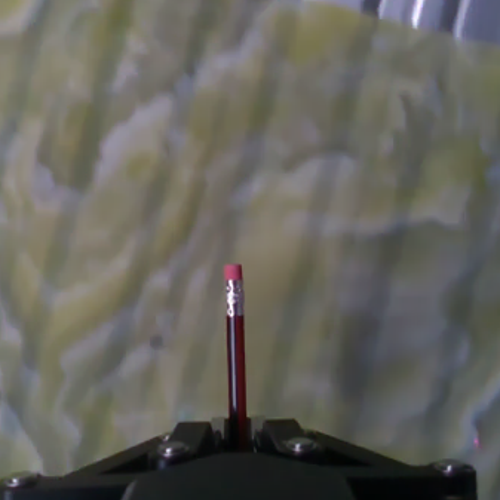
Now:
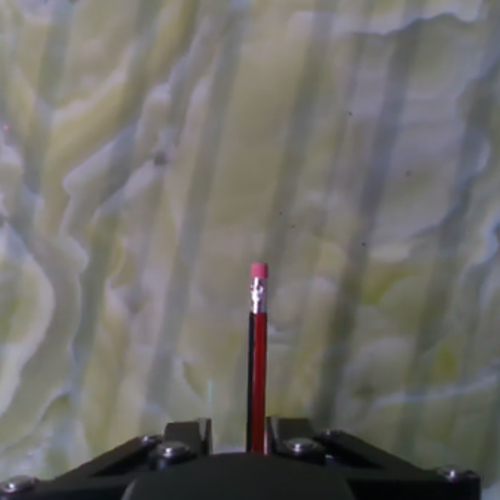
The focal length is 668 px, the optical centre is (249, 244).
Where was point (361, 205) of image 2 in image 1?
[348, 395]
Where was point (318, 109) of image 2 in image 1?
[309, 301]
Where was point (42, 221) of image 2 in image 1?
[39, 401]
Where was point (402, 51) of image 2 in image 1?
[389, 251]
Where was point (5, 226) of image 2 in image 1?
[2, 404]
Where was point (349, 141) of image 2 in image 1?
[338, 333]
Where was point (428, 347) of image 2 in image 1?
out of view
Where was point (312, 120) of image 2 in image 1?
[303, 312]
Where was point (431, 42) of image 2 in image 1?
[416, 244]
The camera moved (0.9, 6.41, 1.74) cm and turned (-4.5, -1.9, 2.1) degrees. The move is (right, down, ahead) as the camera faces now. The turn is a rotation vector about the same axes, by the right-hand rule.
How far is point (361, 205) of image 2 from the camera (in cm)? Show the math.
Same point in image 1: (348, 395)
Lens distortion: small
Without the rotation = (348, 395) rotated by (4.5, 1.9, -2.1) degrees = (374, 337)
Disparity in y = 337 - 205 = 132 px
Pixels from centre = 337 - 244 = 93 px
Depth = (focal length * move down - pixels from centre * move ahead) / disparity = (668 * 6.41 - 93 * 1.74) / 132 = (4281.88 - 161.82) / 132 = 4120.06 / 132 = 31.2 cm
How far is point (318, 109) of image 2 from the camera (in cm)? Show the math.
Same point in image 1: (309, 301)
Lens distortion: small
Without the rotation = (309, 301) rotated by (4.5, 1.9, -2.1) degrees = (332, 246)
Disparity in y = 246 - 109 = 137 px
Pixels from centre = 246 - 244 = 2 px
Depth = (focal length * move down - pixels from centre * move ahead) / disparity = (668 * 6.41 - 2 * 1.74) / 137 = (4281.88 - 3.48) / 137 = 4278.4 / 137 = 31.2 cm
